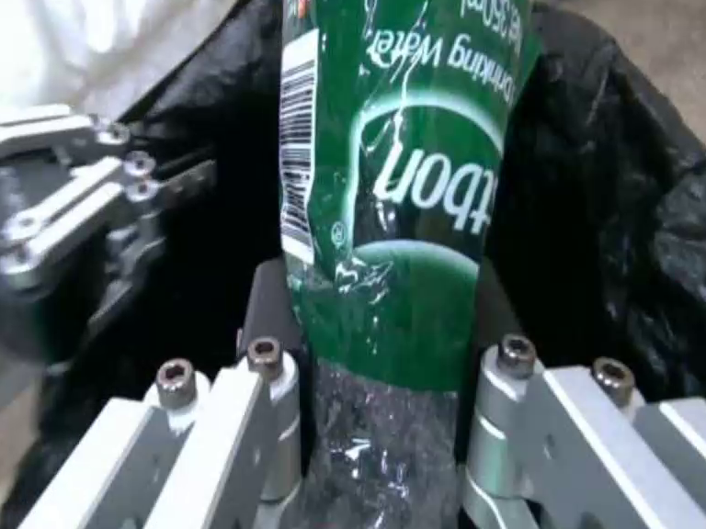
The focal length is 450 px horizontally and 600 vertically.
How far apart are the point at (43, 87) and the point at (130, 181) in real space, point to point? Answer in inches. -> 17.1 inches
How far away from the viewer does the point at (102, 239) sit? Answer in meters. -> 0.166 meters
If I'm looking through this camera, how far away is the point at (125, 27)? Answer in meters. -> 0.507 meters
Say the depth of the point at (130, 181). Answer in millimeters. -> 173 millimeters
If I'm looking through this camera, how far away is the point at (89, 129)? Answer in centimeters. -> 18.4 centimeters
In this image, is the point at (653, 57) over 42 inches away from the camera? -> nope
